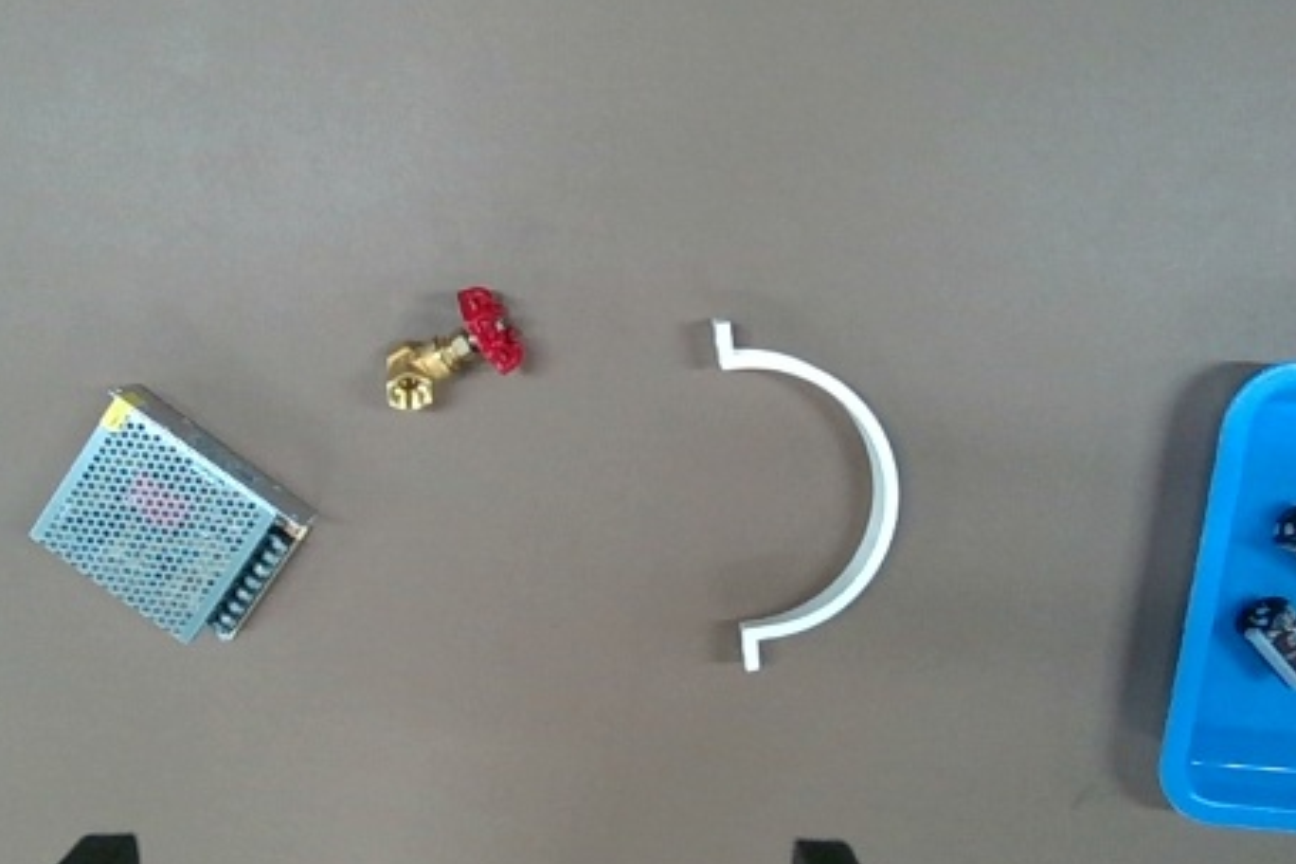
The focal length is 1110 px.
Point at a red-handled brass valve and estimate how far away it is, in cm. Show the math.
Pixel: (422, 365)
Endpoints: (388, 372), (509, 321)
Size in the image = √((509 - 388)² + (372 - 321)²) = 131 px
Physical size ≈ 7.3 cm
Distance = focal length × physical size / size in the image = 1110 × 7.3 / 131 = 61.9 cm
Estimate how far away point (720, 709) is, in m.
0.658
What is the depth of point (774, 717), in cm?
65.7
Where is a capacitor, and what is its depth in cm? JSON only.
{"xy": [1280, 635], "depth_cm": 60.1}
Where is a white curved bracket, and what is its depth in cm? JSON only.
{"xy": [737, 359], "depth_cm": 59.3}
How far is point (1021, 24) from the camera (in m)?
0.577
